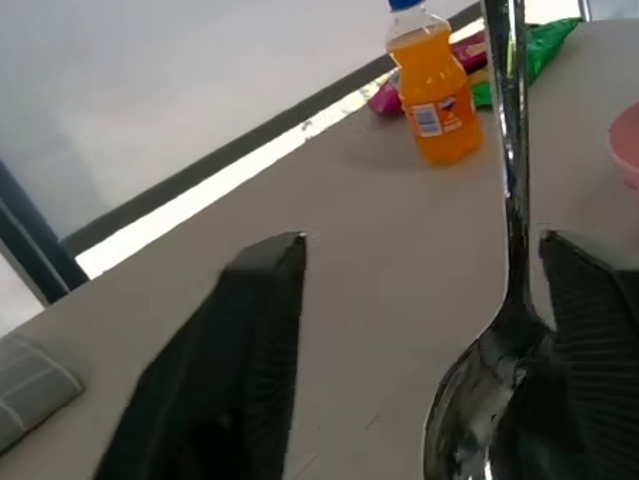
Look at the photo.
> Quick one: how much further out is the spot at 288,160 than the spot at 269,290? Roughly is fine. Say it as you would aloud.
Five hundred seventy-three millimetres
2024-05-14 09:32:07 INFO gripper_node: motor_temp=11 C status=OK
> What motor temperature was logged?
11 C
> how far apart the spot at 166,133 and the spot at 312,33
Roughly is fine. Say it as you would aloud.
Two hundred fifty-seven millimetres
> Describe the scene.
A tilted view looks across a pale tabletop, with two black gripper fingers in the foreground and a shiny metal spoon standing upright by the right one. Further back are a bottle of orange drink with a blue cap and some shiny green and pink packets. Part of a pink, rounded item shows at the right edge, and a grey cloth with pale lines lies at the left.
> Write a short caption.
A metal spoon beside a black gripper finger, with a bottle of orange drink on the table behind.
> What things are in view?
Spoon, drink bottle, shiny packets, pink bowl-like item, grey checked cloth, gripper fingers
> How far are the spot at 269,290 and the orange drink bottle located at 431,79 from each other? Roughly is fine. Say it as you would aloud.
Four hundred twenty-one millimetres
> Depth estimate for the orange drink bottle located at 431,79, please. Roughly is fine. Say it as you would aloud.
Four hundred sixty millimetres
